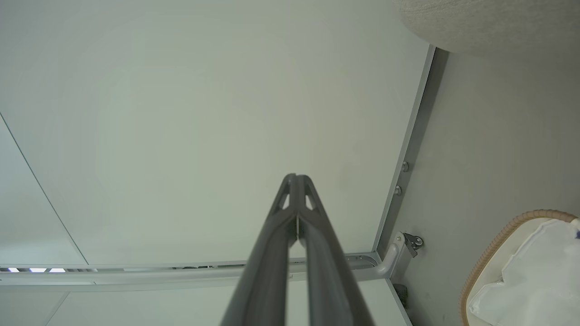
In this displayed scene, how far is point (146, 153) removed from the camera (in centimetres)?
63.4

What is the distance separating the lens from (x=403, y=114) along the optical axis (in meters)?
0.653

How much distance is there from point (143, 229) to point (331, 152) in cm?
69.5

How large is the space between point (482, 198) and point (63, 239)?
1.283 metres

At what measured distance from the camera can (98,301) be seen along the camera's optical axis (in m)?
0.708

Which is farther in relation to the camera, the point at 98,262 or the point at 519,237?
the point at 98,262

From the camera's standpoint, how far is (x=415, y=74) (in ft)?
1.965

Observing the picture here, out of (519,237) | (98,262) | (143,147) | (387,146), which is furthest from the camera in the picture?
(98,262)

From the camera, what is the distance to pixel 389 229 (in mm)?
930

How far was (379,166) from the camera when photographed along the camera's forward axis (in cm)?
73.3

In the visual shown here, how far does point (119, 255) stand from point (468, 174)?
1160 millimetres

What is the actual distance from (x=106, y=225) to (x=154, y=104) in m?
0.481

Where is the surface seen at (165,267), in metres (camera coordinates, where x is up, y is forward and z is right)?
(-0.415, 0.865, -0.489)

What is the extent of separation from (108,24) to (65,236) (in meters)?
0.725

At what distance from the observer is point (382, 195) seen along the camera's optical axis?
792 mm

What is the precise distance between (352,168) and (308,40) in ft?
1.316

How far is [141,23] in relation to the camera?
49.2 cm

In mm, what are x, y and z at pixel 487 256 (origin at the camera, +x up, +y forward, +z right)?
(-151, 347, 321)

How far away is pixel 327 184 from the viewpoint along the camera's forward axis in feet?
2.466

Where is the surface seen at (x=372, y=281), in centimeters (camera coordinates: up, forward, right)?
(-42.7, 78.7, 29.7)

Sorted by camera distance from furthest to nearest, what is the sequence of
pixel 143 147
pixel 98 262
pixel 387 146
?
1. pixel 98 262
2. pixel 387 146
3. pixel 143 147

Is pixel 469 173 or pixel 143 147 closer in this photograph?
pixel 469 173

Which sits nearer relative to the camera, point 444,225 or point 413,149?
point 444,225
